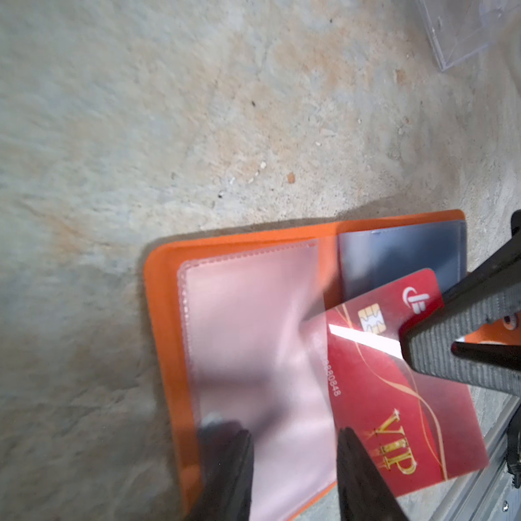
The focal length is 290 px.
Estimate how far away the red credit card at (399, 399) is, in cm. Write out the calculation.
True size ~ 7.6 cm
Edges: (368, 292), (425, 486)
Size in the image = sqrt((425 - 368)**2 + (486 - 292)**2) = 202 px
Distance from the camera = focal length * true size / size in the image = 290 * 7.6 / 202 = 10.9 cm
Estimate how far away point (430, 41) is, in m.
0.159
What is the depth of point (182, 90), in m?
0.079
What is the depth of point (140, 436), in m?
0.079
